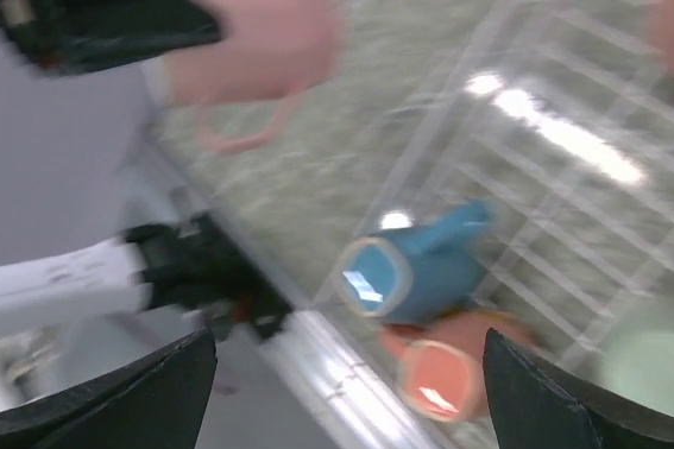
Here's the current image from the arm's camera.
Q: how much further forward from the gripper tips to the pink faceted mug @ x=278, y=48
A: About 19.9 cm.
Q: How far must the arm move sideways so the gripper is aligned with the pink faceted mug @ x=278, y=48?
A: Probably 4.6 cm to the left.
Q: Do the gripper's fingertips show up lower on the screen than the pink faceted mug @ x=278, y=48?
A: Yes.
